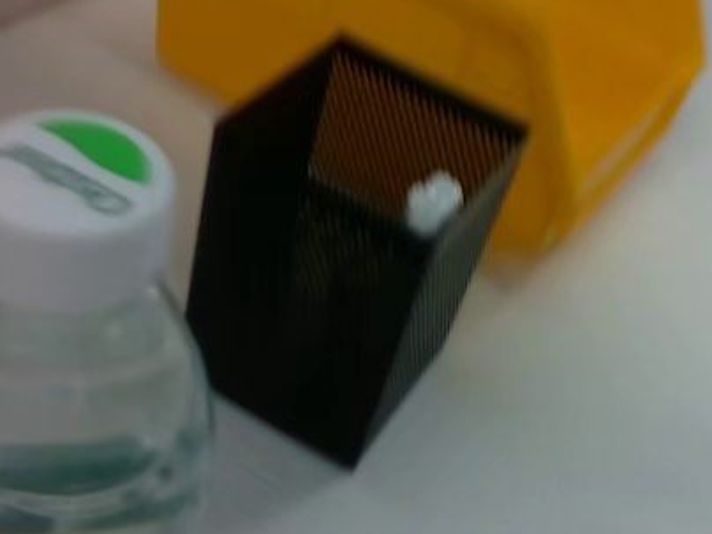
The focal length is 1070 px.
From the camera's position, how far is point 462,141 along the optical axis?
1.119ft

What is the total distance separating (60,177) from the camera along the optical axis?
0.168 meters

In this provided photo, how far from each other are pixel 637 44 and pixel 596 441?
0.642 ft

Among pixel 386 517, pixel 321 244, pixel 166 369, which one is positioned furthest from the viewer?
pixel 386 517

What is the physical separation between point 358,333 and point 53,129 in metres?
0.150

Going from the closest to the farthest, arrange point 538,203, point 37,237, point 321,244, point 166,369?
point 37,237 → point 166,369 → point 321,244 → point 538,203

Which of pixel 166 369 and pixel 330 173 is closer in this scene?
pixel 166 369

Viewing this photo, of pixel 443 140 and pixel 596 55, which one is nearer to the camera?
pixel 443 140

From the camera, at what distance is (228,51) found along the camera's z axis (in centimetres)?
46.2

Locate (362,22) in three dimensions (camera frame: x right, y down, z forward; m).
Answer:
(0.002, -0.093, 0.407)

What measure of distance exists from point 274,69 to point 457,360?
148 millimetres

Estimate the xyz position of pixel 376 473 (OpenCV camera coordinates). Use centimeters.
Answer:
(0.7, 6.8, 35.2)

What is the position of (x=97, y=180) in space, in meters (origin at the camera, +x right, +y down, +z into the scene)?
(-0.040, -0.013, 0.169)

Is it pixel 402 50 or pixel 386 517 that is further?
pixel 402 50

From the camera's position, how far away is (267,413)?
35.3 centimetres

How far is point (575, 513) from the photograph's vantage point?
1.166 ft

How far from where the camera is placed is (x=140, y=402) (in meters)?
0.197

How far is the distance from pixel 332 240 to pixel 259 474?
91 mm

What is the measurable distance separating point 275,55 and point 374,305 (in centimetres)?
17.9

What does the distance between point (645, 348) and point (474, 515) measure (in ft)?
0.386

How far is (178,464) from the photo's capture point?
0.686 feet

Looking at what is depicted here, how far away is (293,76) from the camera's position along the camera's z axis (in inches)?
12.84

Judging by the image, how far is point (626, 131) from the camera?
42.9cm
